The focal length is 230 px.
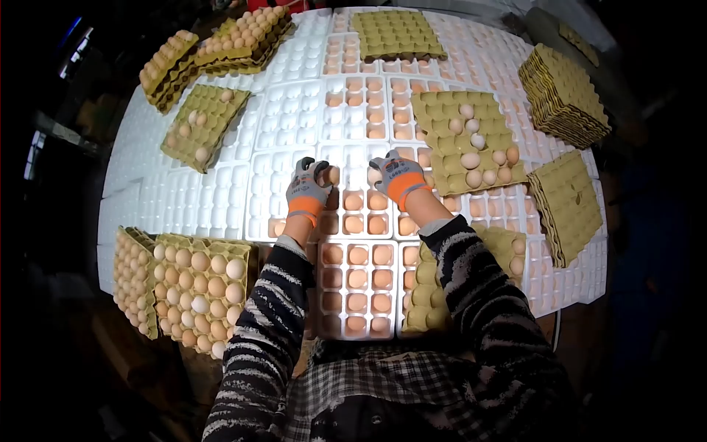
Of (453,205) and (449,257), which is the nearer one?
(449,257)

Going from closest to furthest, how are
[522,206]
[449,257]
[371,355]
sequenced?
[449,257]
[371,355]
[522,206]

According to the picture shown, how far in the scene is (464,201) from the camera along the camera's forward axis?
529mm

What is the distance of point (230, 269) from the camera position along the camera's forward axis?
378mm

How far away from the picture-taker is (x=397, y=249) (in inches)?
20.13

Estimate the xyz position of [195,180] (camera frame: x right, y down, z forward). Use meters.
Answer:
(-0.512, -0.115, 0.543)

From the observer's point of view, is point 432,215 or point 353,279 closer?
point 432,215

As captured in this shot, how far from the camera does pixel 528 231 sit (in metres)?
0.525

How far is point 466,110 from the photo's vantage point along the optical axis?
0.514 meters

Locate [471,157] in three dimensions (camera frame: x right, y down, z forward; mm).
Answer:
(264, -149, 493)

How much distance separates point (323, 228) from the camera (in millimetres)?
535

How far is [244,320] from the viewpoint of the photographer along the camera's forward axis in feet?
0.948

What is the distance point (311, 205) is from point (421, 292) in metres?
0.302

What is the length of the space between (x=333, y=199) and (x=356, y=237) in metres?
0.113

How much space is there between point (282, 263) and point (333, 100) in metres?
0.484

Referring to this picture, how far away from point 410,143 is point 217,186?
0.542 m

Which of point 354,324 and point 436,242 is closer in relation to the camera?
point 436,242

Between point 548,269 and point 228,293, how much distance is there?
33.33 inches

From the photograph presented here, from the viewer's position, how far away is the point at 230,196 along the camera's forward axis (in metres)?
0.539

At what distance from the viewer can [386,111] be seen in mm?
567

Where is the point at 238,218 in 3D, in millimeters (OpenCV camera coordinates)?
(-329, 1, 531)

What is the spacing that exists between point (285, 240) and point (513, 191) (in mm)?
604

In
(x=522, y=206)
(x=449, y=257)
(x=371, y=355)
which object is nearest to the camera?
(x=449, y=257)
